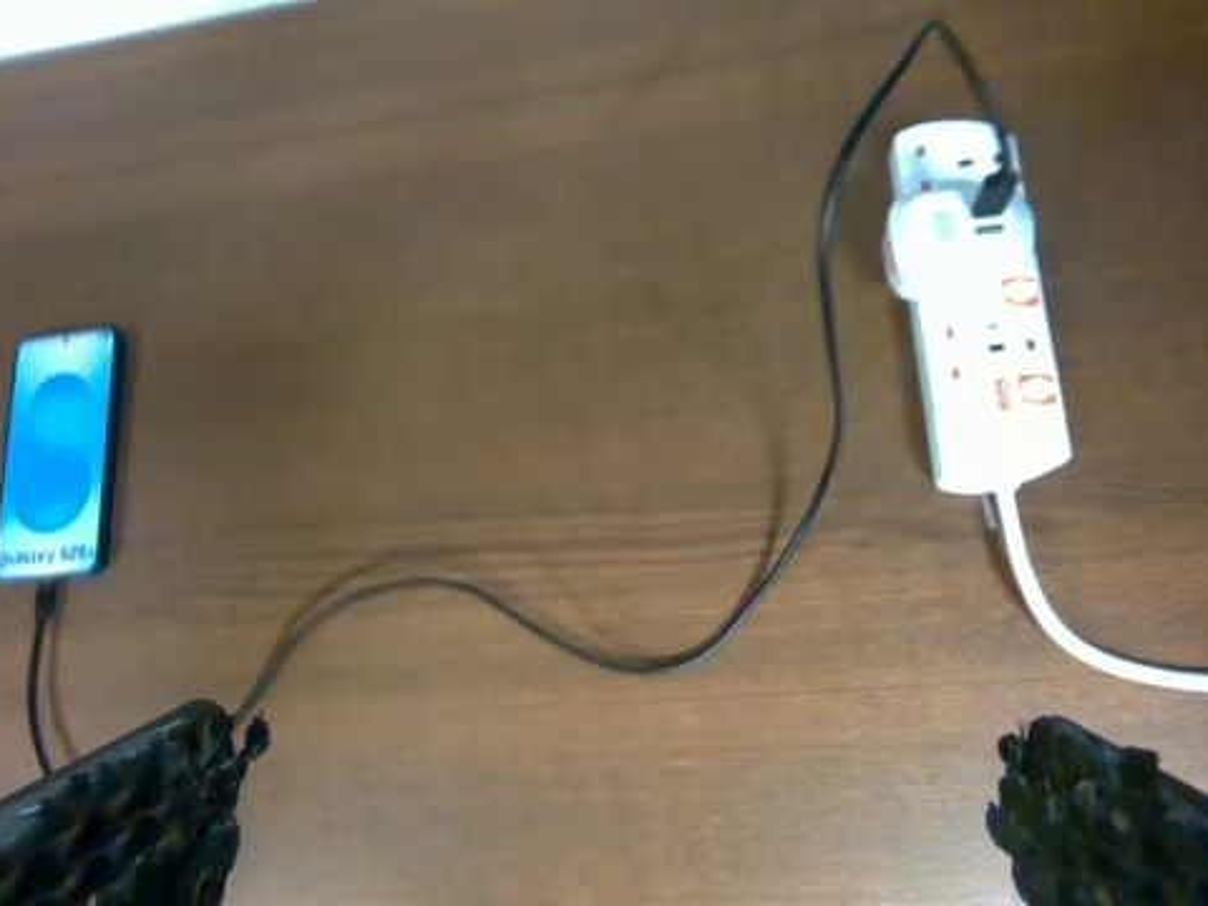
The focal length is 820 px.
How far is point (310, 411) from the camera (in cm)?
50.2
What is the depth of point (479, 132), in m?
0.534
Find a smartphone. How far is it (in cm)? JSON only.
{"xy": [54, 512], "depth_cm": 49.9}
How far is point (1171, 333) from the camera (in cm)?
44.2
